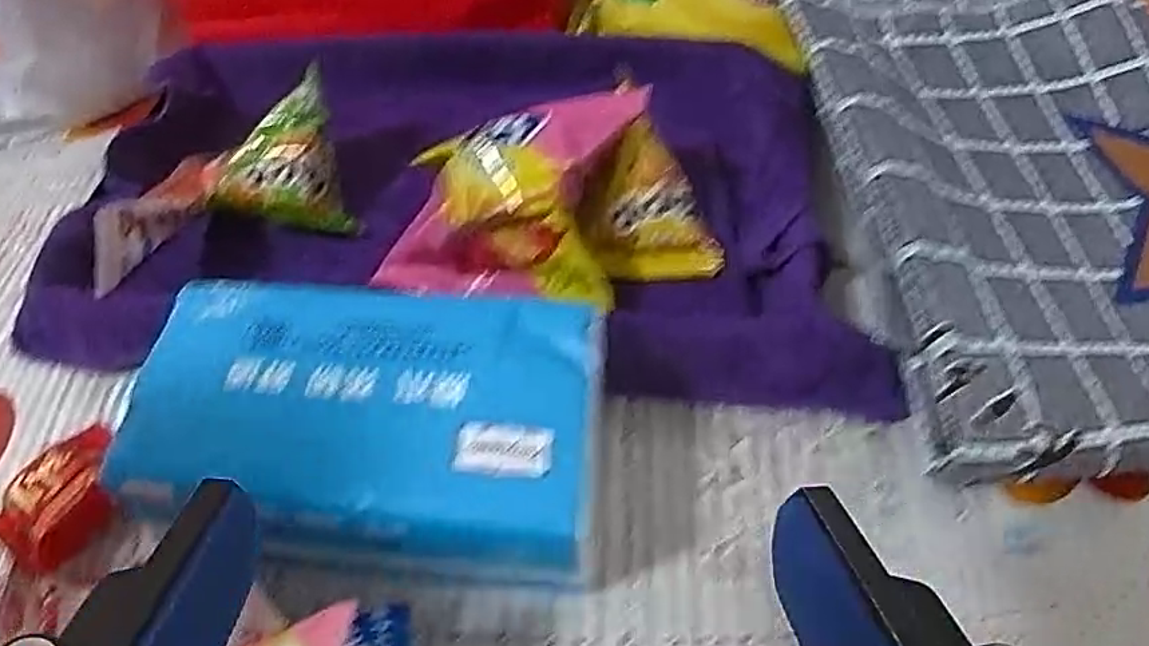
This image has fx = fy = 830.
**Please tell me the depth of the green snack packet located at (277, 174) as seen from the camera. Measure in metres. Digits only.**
0.360

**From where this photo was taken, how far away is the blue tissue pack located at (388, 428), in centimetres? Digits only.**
23.8

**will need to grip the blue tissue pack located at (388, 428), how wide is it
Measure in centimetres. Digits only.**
9.0

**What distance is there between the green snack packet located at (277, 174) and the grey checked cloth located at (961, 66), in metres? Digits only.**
0.363

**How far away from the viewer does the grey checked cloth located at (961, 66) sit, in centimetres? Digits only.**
39.8

